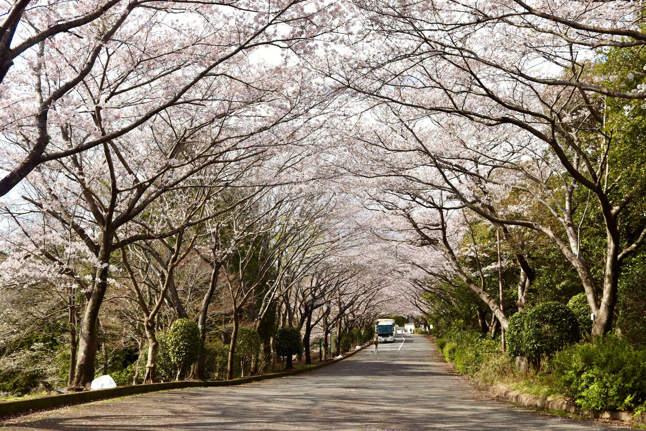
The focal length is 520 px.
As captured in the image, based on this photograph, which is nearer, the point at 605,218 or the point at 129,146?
the point at 605,218

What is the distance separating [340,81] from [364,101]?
2.50 metres

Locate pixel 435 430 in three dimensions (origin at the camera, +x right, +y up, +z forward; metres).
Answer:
(1.61, -3.07, 7.45)

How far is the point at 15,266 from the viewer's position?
1246cm

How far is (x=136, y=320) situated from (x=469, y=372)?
13094 mm

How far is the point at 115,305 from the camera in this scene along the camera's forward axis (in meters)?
21.4

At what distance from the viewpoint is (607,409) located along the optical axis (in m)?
8.46

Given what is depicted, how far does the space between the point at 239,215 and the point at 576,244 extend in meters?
11.5

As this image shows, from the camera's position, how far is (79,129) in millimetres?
12586

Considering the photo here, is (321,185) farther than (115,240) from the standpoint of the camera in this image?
Yes

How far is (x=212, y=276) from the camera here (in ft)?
55.7

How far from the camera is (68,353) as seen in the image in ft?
71.9

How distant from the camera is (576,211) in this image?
46.2 ft

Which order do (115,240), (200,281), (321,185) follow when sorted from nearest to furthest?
(115,240)
(321,185)
(200,281)

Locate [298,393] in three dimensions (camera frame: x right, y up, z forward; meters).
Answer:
(-0.65, -4.68, 13.75)

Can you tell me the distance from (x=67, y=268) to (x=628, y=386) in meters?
12.1

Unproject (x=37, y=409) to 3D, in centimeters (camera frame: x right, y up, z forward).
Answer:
(-452, -306, 824)

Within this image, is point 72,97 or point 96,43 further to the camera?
point 72,97

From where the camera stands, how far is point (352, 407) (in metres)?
10.4

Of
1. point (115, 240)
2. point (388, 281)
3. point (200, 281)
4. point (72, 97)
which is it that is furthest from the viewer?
point (388, 281)

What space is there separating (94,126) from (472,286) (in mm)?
11748

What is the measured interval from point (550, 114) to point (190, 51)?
21.6 ft

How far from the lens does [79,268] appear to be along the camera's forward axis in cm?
2030
